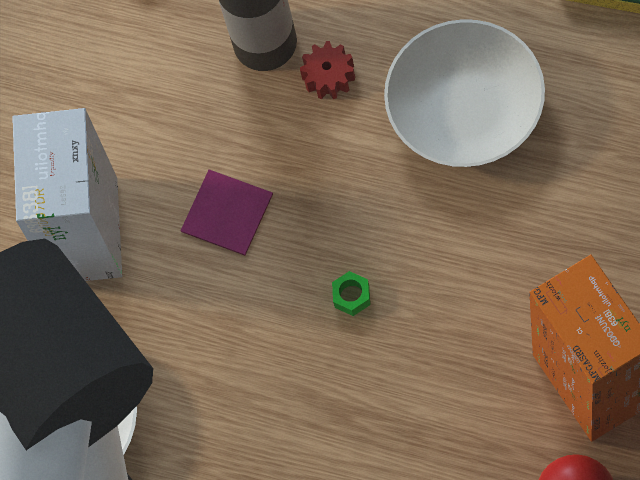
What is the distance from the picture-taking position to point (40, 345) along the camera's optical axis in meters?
1.64

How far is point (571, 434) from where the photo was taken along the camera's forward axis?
2.20 meters

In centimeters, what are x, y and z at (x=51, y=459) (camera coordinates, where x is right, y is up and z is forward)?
(-17.5, -14.3, 165.3)

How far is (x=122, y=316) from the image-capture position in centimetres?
228.0

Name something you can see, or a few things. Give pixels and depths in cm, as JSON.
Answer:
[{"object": "tile", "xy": [226, 212], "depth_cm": 230.1}, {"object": "gear", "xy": [327, 70], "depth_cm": 232.1}]

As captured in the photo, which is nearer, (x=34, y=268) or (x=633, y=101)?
(x=34, y=268)

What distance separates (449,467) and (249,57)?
16.71 inches

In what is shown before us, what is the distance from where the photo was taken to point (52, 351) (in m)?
1.64

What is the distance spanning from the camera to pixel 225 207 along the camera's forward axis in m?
2.30

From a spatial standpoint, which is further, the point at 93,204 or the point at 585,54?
the point at 585,54

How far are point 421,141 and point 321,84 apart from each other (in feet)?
0.35

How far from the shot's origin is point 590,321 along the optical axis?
2.06 metres

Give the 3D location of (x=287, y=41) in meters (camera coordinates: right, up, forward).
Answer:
(-0.030, 0.182, 2.321)

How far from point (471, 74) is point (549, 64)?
0.07 meters

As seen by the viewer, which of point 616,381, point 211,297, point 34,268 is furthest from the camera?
point 211,297

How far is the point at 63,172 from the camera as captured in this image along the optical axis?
2155 millimetres

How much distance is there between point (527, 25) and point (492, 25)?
5.1 cm

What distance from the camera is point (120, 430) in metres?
2.22
